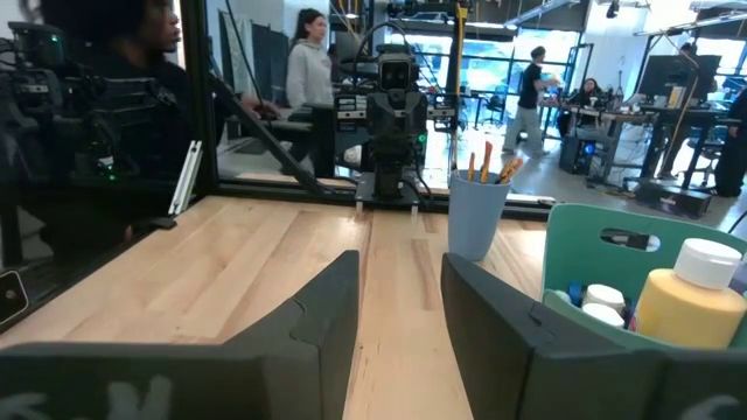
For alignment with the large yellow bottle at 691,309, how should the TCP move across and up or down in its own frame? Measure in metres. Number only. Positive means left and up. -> (-0.181, -0.077)
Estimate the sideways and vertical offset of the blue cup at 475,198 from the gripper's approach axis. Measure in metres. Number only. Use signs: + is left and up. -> (-0.131, -0.107)
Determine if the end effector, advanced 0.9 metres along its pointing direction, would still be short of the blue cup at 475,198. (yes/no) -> no
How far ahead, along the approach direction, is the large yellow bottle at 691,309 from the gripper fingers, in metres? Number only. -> 0.093
